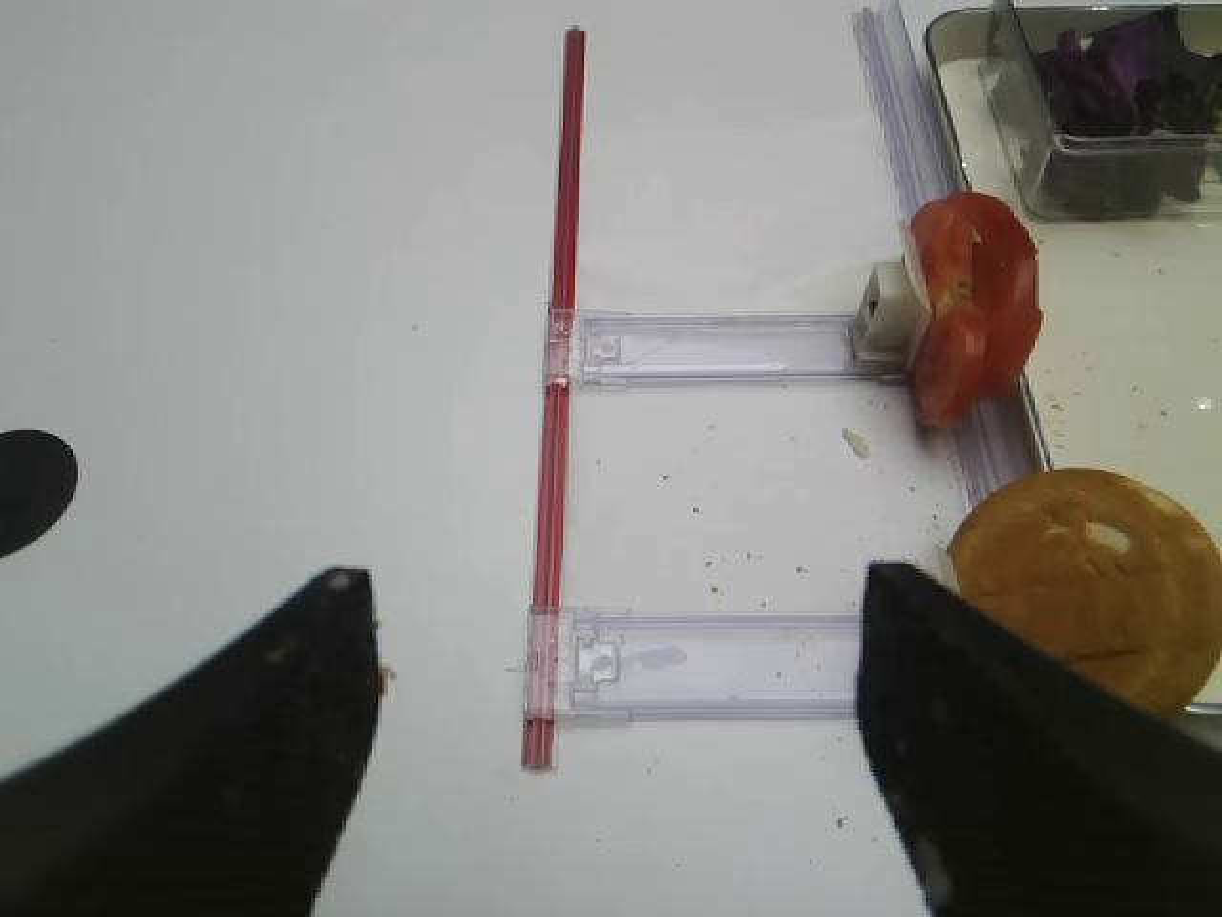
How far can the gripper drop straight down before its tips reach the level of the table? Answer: The tips are 21.1cm up.
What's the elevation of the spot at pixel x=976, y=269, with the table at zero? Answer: Its height is 5.5cm.
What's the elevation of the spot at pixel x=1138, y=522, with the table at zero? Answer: It's 7.2cm up.
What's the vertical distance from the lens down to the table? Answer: The camera is at 32.7cm.
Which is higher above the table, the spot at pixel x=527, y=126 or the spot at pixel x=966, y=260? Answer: It's the spot at pixel x=966, y=260.
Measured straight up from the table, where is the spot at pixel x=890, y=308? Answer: Its height is 3.9cm.
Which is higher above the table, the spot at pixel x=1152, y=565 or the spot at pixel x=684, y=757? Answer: The spot at pixel x=1152, y=565 is higher.
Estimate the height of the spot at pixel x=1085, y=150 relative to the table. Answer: Its height is 4.0cm.
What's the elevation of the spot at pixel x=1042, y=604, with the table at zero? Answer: It's 4.5cm up.
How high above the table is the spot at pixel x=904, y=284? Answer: Its height is 4.6cm.
